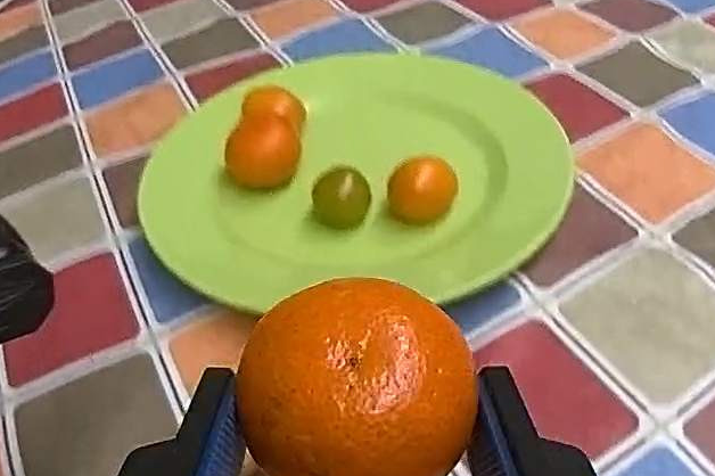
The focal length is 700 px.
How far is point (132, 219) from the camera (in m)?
0.360
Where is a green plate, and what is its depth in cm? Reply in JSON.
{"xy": [246, 252], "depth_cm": 31.6}
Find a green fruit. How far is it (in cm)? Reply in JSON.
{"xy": [342, 189], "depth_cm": 32.3}
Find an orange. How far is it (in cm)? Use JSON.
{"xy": [354, 375], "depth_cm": 10.3}
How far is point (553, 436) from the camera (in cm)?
23.7
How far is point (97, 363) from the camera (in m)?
0.282
